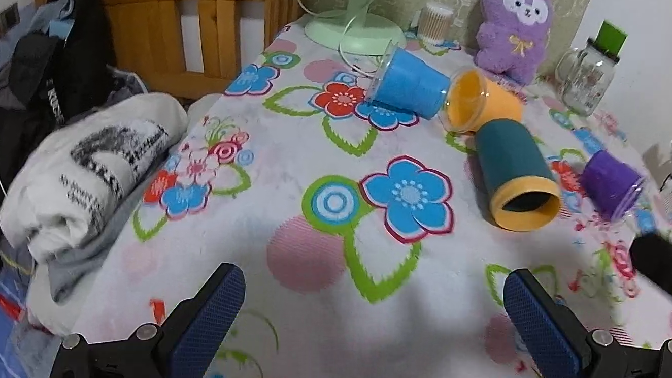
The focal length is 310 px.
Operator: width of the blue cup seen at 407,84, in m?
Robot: 0.081 meters
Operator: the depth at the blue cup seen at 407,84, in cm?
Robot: 32.1 centimeters
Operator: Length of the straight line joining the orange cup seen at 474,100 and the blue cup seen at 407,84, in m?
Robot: 0.077 meters
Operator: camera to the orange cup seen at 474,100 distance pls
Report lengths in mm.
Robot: 324 millimeters
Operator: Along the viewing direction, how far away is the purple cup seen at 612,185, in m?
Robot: 0.282 meters
